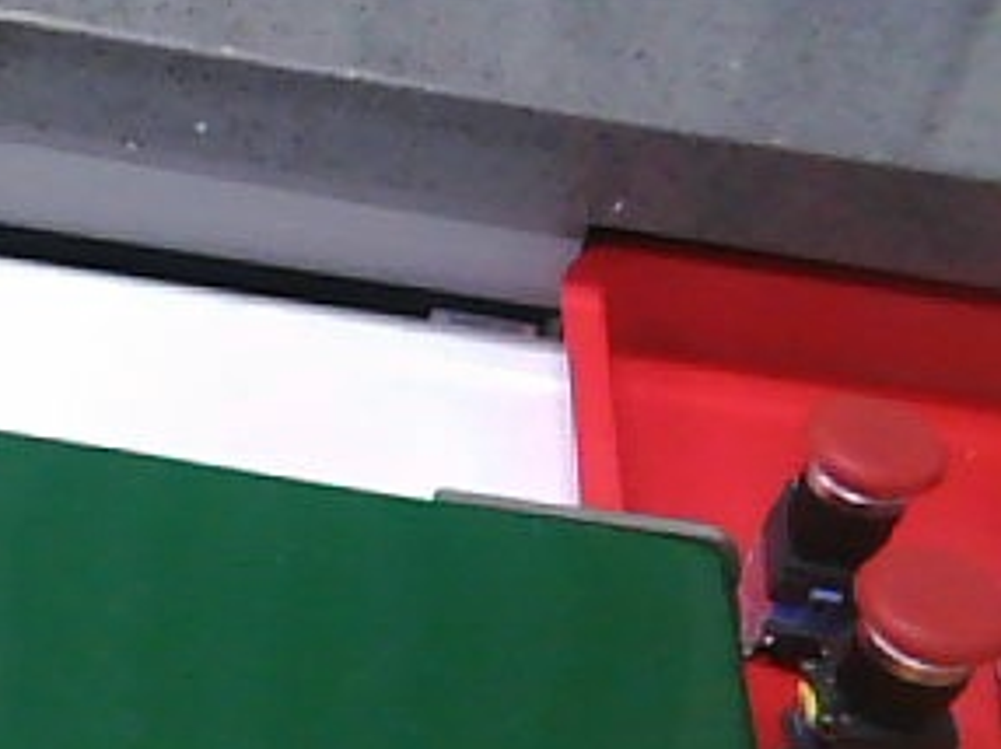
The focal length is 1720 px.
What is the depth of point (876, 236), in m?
0.562
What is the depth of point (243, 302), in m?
0.612
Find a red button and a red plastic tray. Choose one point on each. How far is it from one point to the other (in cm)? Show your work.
Red button: pixel (873, 449), depth ≈ 46.0 cm
Red plastic tray: pixel (708, 355), depth ≈ 60.8 cm
Difference in the image plane ≈ 3.8 cm
Depth difference = 60.8 - 46.0 = 14.8 cm
Total distance = sqrt(difference in the image plane^2 + depth difference^2) = sqrt(3.8^2 + 14.8^2) = 15.3 cm
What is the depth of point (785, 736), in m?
0.473
